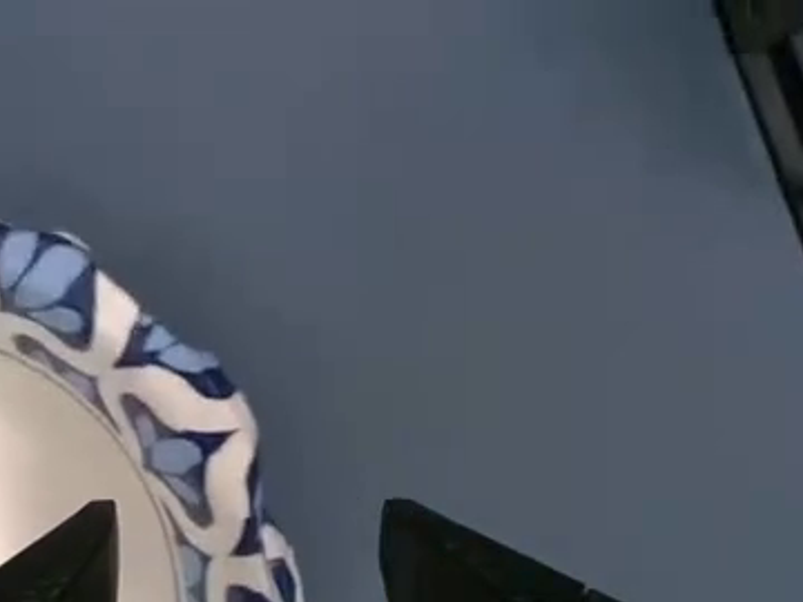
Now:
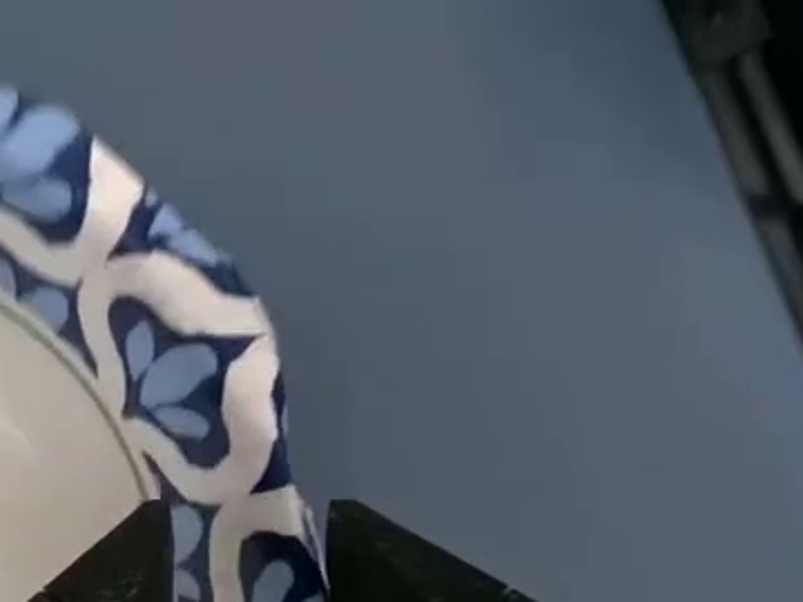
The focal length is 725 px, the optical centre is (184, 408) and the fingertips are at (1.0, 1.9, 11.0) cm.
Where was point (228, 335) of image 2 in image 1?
[210, 431]
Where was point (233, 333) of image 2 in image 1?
[213, 430]
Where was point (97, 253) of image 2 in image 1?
[106, 359]
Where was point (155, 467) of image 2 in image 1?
[168, 511]
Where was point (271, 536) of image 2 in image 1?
[245, 589]
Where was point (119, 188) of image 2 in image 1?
[120, 311]
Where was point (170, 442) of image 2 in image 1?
[176, 499]
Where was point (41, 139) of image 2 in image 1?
[57, 272]
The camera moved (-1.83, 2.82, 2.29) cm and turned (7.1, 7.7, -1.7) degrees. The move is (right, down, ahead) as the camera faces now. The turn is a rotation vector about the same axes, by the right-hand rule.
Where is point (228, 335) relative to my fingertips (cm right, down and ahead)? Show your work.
Same point in image 1: (210, 431)
Lens distortion: small
Corrected for the turn = (210, 431) rotated by (-7.1, -7.7, 1.7) degrees = (110, 521)
Parallax in y = 521 − 335 = 186 px
Pixels from centre = 521 − 408 = 113 px
Depth = (focal length × move down − pixels from centre × move ahead) / parallax = (725 × 2.82 − 113 × 2.29) / 186 = (2044.5 − 258.77) / 186 = 1785.73 / 186 = 9.6 cm
Right of the camera = (x − centre x) × depth / focal length = (228 − 184) × 9.6 / 725 = 0.6 cm
Down from the camera = (y − centre y) × depth / focal length = (335 − 408) × 9.6 / 725 = -1.0 cm
Offset = (right, down, depth) − fingertips = (0.6, -1.0, 9.6) − (1.0, 1.9, 11.0) = (-0.4, -2.9, -1.4) cm
Is that point where the fingertips would close? no
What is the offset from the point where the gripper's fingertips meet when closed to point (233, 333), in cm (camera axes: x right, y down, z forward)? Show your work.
Same point in image 1: (213, 430)
Lens distortion: small
Corrected for the turn = (213, 430) rotated by (-7.1, -7.7, 1.7) degrees = (113, 521)
Parallax in y = 521 − 333 = 188 px
Pixels from centre = 521 − 408 = 113 px
Depth = (focal length × move down − pixels from centre × move ahead) / parallax = (725 × 2.82 − 113 × 2.29) / 188 = (2044.5 − 258.77) / 188 = 1785.73 / 188 = 9.5 cm
Right of the camera = (x − centre x) × depth / focal length = (233 − 184) × 9.5 / 725 = 0.6 cm
Down from the camera = (y − centre y) × depth / focal length = (333 − 408) × 9.5 / 725 = -1.0 cm
Offset = (right, down, depth) − fingertips = (0.6, -1.0, 9.5) − (1.0, 1.9, 11.0) = (-0.4, -2.9, -1.5) cm
Is that point where the fingertips would close? no
